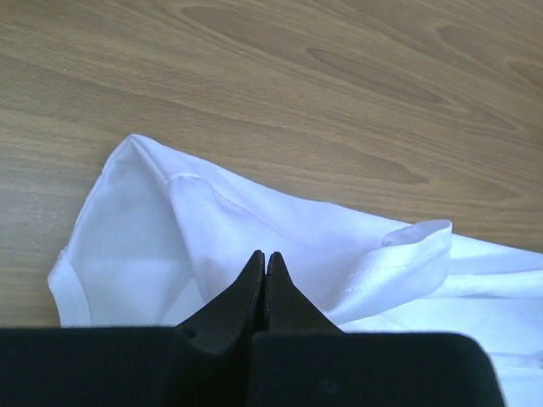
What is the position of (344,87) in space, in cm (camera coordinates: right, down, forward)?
(5.8, -9.2, 31.1)

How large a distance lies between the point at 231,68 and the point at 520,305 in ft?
1.127

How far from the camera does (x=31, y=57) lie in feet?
0.713

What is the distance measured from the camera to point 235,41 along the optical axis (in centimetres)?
27.4

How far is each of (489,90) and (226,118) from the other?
29.2 cm

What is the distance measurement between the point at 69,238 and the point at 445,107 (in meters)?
0.326

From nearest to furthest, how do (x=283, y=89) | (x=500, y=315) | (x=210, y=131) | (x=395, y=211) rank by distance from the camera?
(x=210, y=131)
(x=283, y=89)
(x=395, y=211)
(x=500, y=315)

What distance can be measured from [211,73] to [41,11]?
99 millimetres

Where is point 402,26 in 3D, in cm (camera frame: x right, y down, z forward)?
(11.8, -15.9, 35.0)

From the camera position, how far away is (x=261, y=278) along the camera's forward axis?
0.378ft

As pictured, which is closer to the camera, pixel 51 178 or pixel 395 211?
pixel 51 178

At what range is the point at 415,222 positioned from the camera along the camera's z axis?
32.5 cm

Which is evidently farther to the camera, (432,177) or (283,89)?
(432,177)

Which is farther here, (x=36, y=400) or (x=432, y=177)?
(x=432, y=177)

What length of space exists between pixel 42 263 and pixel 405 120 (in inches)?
11.32

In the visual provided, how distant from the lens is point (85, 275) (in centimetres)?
21.1

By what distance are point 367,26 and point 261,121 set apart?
5.53 inches

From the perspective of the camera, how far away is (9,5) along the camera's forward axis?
216 millimetres

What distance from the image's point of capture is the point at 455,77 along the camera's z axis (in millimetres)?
373

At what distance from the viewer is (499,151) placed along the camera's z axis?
0.390 meters

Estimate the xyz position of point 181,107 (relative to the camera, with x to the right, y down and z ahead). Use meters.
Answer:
(-0.057, -0.060, 0.250)

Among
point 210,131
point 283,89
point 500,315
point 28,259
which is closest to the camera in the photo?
point 28,259

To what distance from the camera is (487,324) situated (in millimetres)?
344
